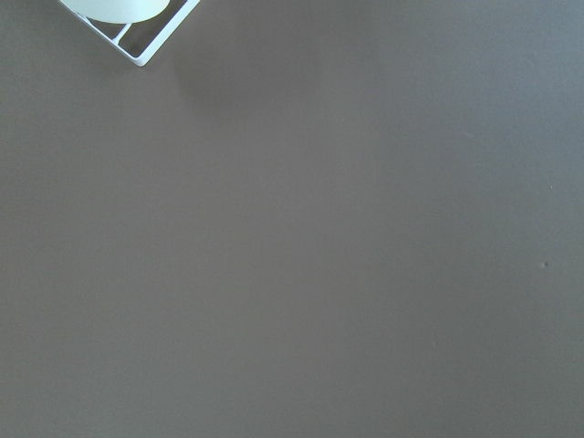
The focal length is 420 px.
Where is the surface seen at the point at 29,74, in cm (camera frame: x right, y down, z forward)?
(-22.9, -12.8, 36.8)

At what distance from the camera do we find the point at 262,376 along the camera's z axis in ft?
1.216

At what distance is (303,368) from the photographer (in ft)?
1.224

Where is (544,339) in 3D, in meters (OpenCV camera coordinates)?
(0.231, 0.108, 0.387)

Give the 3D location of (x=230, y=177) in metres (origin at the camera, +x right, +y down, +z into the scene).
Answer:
(-0.055, -0.039, 0.375)

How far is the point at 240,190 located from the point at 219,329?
123mm

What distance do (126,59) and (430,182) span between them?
11.51 inches

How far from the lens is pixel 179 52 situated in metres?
0.376

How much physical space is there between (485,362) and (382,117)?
0.241 m

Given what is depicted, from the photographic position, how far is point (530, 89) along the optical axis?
1.298 feet

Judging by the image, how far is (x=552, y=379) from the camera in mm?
387

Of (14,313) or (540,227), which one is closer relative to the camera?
(14,313)

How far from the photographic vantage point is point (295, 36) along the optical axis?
1.258ft

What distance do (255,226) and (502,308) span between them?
0.237 m

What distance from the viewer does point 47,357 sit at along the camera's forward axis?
360 millimetres

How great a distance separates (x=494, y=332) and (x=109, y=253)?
350 millimetres

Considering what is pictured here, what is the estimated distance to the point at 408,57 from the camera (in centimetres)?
38.9

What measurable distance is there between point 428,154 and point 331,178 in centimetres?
9.2

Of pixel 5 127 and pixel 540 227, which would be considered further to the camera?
pixel 540 227

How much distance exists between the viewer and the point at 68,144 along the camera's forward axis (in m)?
0.368
